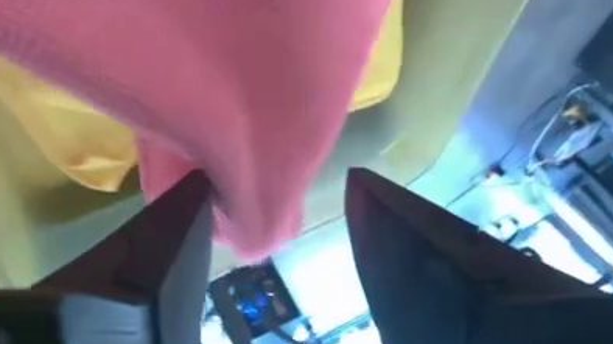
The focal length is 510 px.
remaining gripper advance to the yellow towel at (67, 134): 0.076 metres
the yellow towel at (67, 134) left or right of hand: left
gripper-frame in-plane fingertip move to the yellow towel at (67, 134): left by 0.073 metres, down by 0.023 metres
